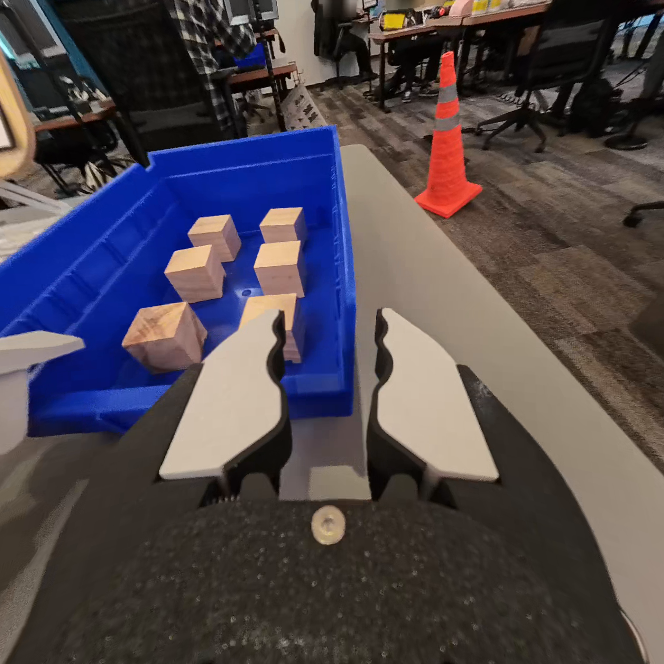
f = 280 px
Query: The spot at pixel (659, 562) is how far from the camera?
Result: 4.9 in
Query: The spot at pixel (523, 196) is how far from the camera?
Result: 69.1 in
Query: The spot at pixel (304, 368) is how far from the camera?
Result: 8.4 in
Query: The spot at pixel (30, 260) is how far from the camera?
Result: 7.3 in
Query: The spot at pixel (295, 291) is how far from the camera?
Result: 10.5 in
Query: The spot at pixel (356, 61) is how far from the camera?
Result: 191.2 in
